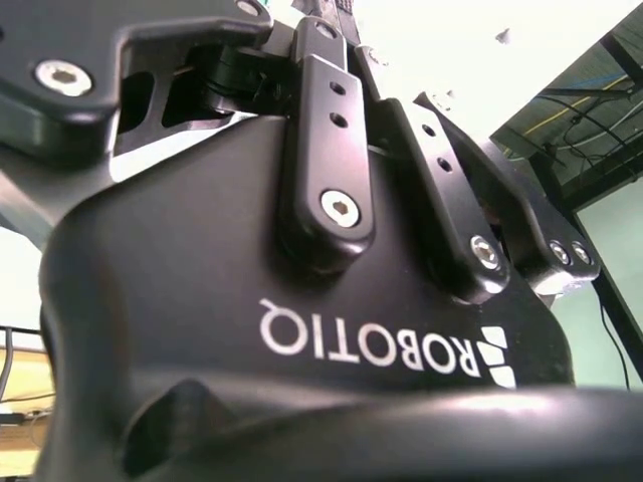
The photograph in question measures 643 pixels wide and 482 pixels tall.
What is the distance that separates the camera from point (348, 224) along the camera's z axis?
0.244 ft

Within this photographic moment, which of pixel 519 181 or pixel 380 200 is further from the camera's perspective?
pixel 519 181

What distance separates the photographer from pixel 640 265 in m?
1.190

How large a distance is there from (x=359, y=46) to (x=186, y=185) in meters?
0.098

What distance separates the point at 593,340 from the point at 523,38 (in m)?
1.361

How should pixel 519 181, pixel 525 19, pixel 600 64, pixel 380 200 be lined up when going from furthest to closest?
pixel 600 64, pixel 525 19, pixel 519 181, pixel 380 200

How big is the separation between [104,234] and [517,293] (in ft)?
0.295

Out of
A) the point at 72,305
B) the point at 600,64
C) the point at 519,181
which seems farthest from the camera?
the point at 600,64

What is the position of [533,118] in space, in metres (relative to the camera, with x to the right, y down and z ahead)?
(0.661, -0.372, 1.215)

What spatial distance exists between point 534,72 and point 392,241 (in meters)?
0.164

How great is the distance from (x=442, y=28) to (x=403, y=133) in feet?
0.349

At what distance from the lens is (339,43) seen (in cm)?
12.9

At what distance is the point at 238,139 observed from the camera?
0.088 meters

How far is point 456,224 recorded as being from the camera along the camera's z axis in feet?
0.291

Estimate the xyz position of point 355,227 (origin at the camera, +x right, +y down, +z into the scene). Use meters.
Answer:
(0.007, -0.002, 0.074)

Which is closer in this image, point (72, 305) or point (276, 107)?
point (72, 305)

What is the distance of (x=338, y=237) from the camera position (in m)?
0.071

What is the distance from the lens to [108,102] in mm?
70

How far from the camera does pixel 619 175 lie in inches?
43.37

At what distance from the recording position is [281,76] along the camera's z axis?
125mm

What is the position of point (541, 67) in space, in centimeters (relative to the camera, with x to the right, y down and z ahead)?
(10.9, -8.5, 19.4)
